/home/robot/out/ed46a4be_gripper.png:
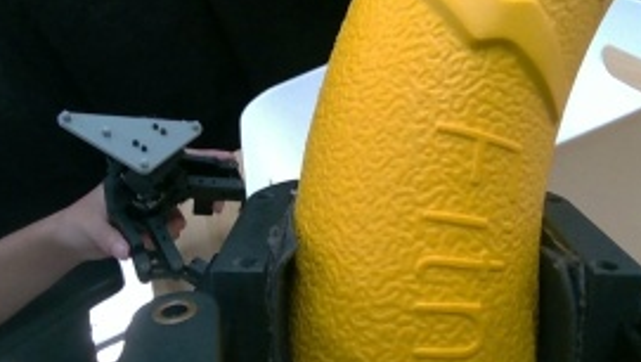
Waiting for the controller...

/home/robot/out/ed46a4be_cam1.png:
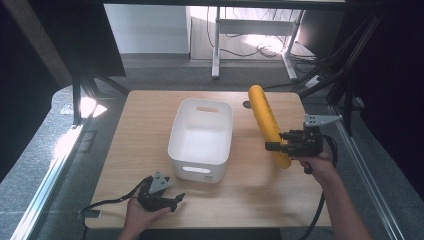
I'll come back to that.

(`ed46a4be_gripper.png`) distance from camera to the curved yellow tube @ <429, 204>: 7.2 centimetres
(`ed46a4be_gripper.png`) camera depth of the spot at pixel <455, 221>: 7.1 centimetres
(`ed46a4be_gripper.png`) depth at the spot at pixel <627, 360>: 6.9 centimetres
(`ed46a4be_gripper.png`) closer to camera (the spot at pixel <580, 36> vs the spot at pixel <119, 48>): the spot at pixel <580, 36>
